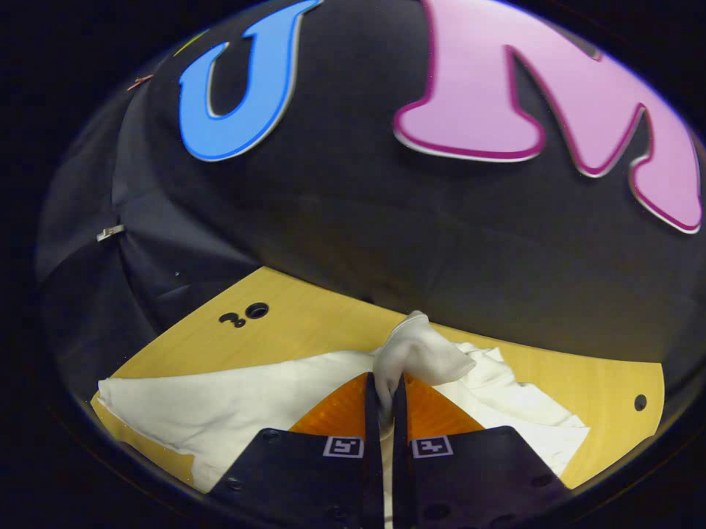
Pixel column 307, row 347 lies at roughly thirty-nine centimetres from the camera.
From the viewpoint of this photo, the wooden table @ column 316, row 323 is forty-four centimetres away.
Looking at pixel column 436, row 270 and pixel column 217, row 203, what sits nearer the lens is pixel column 436, row 270.
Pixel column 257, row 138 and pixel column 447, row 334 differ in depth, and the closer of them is pixel column 257, row 138.
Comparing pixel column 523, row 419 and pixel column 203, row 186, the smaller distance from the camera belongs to pixel column 523, row 419.
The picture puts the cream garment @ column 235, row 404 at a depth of twenty-six centimetres.
